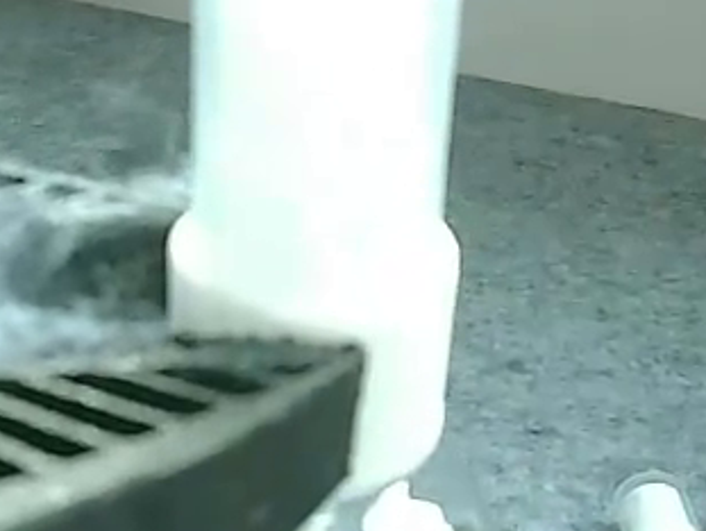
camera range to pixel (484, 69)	18.8 inches
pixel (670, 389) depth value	12.1 inches
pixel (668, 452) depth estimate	11.2 inches
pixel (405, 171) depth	2.8 inches
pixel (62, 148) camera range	16.3 inches
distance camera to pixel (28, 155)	16.1 inches
